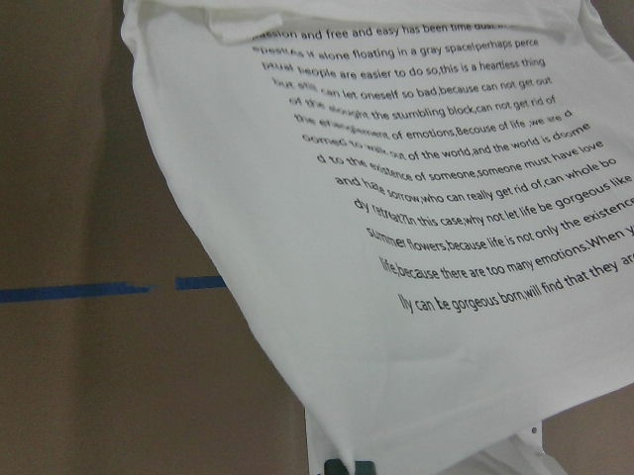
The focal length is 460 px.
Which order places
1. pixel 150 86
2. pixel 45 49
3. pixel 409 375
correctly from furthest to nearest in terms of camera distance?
1. pixel 45 49
2. pixel 150 86
3. pixel 409 375

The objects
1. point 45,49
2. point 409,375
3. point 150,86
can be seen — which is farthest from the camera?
point 45,49

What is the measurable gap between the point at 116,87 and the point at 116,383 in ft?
0.764

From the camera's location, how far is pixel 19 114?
0.344m

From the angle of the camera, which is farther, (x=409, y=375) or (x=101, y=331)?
(x=101, y=331)

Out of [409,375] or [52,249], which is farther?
[52,249]

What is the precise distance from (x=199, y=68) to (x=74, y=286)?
0.193m

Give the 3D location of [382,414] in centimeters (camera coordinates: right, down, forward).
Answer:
(3.2, 8.6, 22.7)

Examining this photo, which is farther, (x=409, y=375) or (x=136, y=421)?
(x=136, y=421)

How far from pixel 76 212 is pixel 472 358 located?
0.304 meters

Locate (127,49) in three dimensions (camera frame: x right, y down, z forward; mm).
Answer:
(-151, -152, 366)

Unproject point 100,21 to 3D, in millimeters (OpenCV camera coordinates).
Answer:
(-170, -172, 360)

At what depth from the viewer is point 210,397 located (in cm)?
38.0

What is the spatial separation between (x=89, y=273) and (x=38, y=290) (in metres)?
0.037

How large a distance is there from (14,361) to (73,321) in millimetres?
49

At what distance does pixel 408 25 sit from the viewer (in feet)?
1.391

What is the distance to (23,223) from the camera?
1.129 ft

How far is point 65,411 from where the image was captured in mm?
348

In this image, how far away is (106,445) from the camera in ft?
1.167

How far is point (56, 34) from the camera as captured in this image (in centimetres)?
35.1

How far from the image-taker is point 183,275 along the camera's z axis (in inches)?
14.84

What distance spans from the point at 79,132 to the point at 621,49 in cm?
53.3

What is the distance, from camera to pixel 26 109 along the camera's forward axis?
345mm
